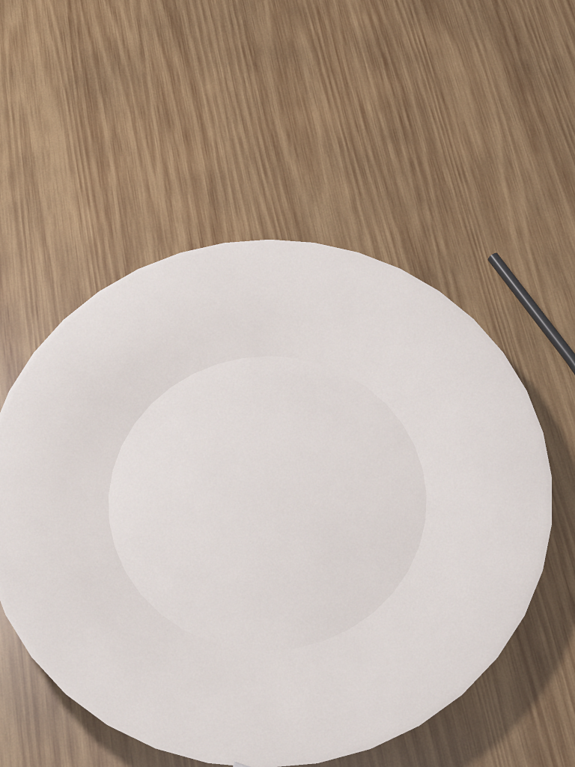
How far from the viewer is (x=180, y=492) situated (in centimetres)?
58.4

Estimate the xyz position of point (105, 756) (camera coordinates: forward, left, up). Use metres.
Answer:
(0.535, 0.073, -0.150)

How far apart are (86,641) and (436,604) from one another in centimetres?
14.4

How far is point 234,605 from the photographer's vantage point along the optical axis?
560mm

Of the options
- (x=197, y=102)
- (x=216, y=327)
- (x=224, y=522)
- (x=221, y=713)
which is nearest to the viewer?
(x=221, y=713)

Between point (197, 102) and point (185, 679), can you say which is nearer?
point (185, 679)

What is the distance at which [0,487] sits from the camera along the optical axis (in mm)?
567

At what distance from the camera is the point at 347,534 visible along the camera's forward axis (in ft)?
1.884

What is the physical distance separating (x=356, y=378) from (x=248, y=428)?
0.055 meters

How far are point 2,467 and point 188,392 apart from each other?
0.091m

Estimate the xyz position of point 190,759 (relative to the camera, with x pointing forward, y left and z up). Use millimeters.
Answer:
(535, 39, -150)

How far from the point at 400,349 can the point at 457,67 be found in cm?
18.0

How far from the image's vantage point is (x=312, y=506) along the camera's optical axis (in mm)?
580

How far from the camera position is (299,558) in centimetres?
56.9

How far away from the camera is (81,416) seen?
1.948ft

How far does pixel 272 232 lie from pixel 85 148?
108mm

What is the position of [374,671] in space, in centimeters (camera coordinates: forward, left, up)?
(53.8, -3.5, -11.6)

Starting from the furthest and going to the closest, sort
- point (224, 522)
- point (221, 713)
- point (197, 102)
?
point (197, 102), point (224, 522), point (221, 713)

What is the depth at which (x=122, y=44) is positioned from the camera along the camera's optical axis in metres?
0.709

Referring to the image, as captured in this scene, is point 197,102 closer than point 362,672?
No

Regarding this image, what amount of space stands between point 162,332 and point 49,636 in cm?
15.1

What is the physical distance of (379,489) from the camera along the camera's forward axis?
0.584 meters
